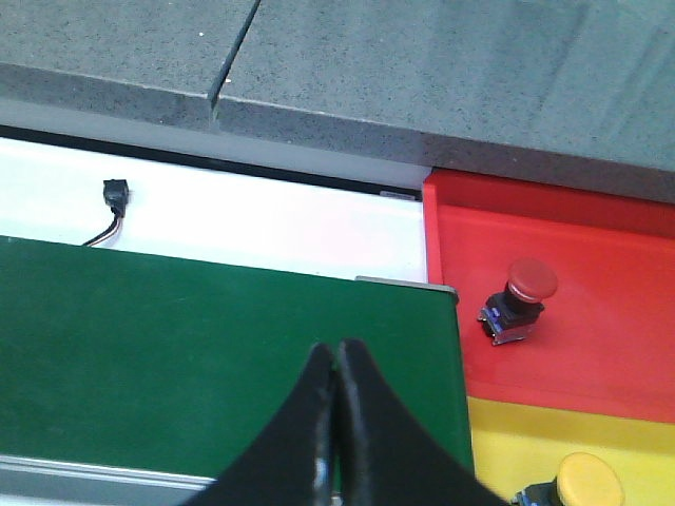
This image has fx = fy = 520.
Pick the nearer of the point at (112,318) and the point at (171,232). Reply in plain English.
Comparing the point at (112,318) with the point at (171,232), the nearer to the camera is the point at (112,318).
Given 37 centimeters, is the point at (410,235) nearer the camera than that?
No
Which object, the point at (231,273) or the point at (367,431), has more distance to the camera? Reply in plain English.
Between the point at (231,273) and the point at (367,431), the object deeper in the scene is the point at (231,273).
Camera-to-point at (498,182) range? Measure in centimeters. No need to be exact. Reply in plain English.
Seen from the camera, the point at (498,182) lies at a depth of 53 centimeters.
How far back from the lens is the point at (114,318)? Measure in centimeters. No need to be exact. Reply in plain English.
The z-distance from the camera to the point at (114,318) is 34 centimeters.
